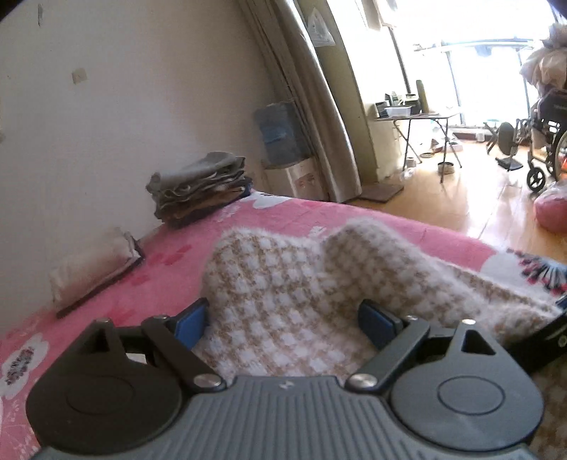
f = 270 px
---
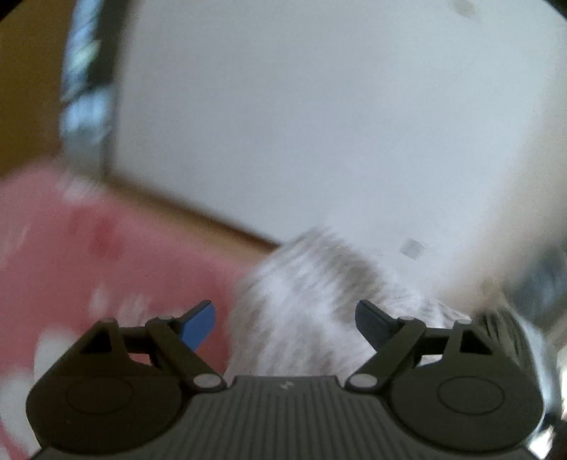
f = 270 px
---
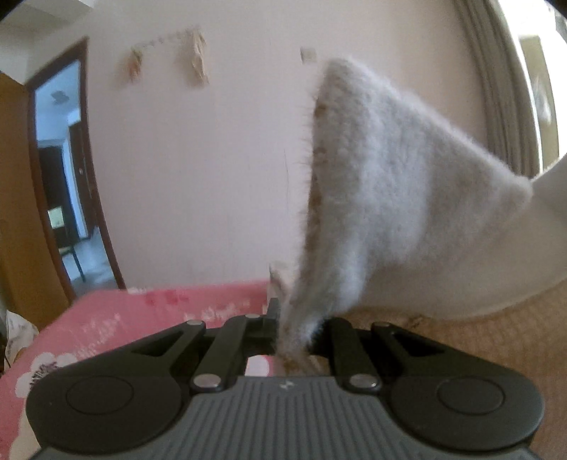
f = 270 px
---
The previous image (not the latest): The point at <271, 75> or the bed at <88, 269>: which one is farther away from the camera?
the point at <271, 75>
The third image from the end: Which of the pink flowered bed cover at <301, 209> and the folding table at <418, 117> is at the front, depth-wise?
the pink flowered bed cover
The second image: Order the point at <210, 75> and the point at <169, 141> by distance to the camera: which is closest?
the point at <210, 75>
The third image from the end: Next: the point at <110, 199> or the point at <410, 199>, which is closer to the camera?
the point at <110, 199>
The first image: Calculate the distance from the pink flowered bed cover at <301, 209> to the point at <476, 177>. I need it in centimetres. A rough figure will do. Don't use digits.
one hundred seventy-two centimetres
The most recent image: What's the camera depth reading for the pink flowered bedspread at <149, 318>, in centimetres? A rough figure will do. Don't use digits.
sixty-three centimetres
